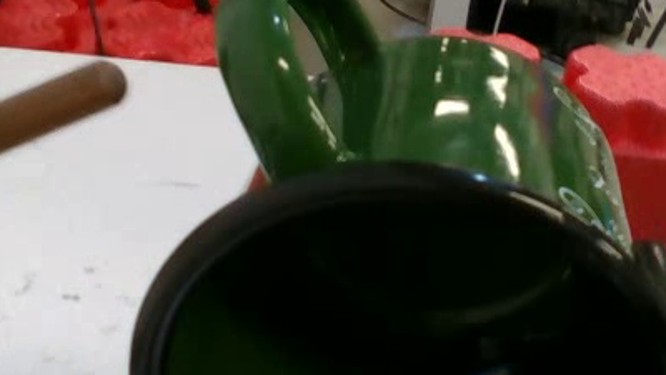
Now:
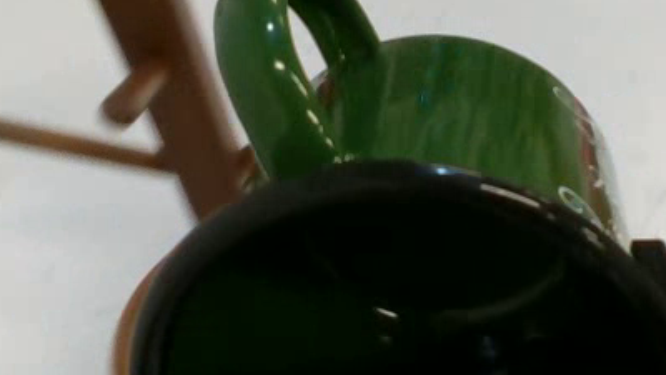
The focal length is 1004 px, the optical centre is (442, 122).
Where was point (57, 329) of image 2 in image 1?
out of view
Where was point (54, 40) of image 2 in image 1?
out of view
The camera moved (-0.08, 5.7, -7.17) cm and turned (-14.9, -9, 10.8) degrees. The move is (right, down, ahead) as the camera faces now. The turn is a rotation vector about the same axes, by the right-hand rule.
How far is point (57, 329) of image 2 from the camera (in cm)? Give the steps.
Same point in image 1: out of view, so can't triangulate
Depth ≈ 50.0 cm
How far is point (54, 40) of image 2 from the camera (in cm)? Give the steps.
Same point in image 1: out of view, so can't triangulate
Depth ≈ 66.1 cm
